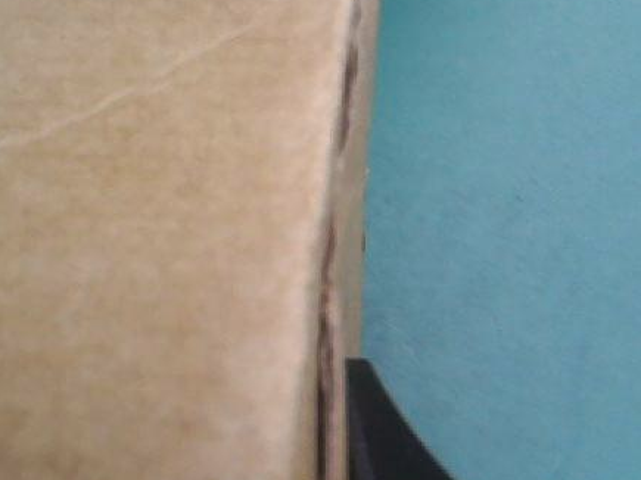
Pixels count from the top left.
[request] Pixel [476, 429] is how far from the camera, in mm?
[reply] Around 265 mm
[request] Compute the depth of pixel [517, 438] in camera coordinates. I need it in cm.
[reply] Around 26.4 cm
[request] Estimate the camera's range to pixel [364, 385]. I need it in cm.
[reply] Around 11.0 cm
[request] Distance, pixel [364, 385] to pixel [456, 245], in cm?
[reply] Around 18.3 cm
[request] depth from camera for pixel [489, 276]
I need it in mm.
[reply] Around 283 mm
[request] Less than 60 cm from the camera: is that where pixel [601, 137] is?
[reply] Yep
